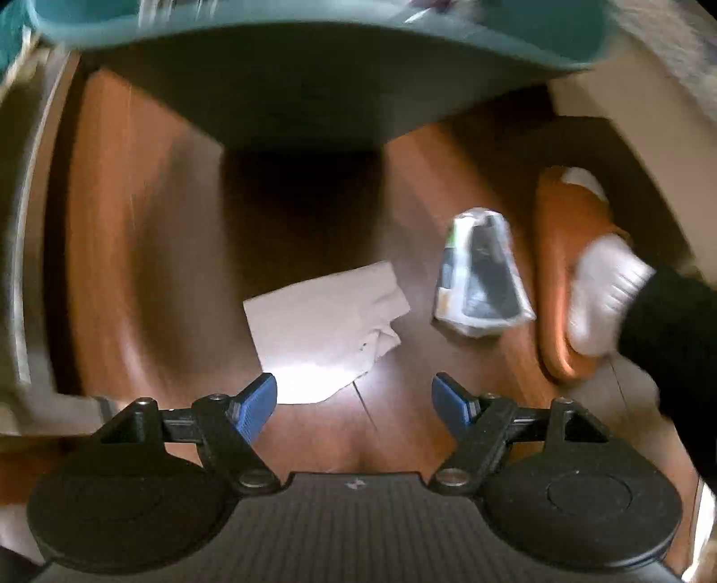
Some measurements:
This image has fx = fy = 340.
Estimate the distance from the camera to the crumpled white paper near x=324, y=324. 267 millimetres.
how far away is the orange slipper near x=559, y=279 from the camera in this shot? 286 millimetres.
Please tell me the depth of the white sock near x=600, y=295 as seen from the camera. 243 millimetres.
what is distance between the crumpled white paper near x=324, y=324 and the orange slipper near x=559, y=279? 230 millimetres.
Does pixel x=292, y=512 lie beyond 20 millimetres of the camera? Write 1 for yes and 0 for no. 1
